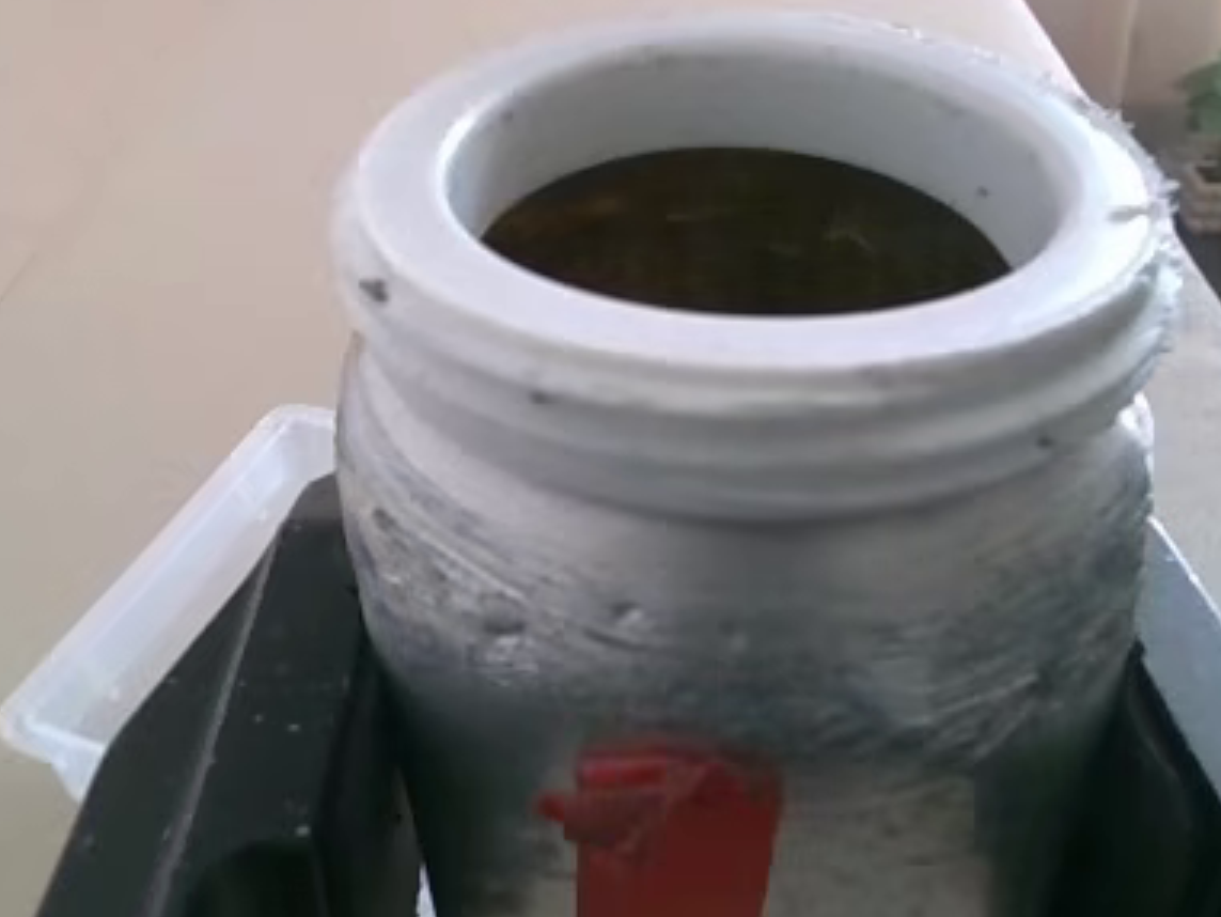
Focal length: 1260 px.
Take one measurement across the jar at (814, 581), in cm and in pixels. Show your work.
Physical span ≈ 3.9 cm
Edges: (359, 588), (1134, 577)
Span in the image = sqrt((1134 - 359)^2 + (588 - 577)^2) = 775 px
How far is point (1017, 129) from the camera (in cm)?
6.4
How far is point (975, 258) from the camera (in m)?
0.068
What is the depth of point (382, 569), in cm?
6.3
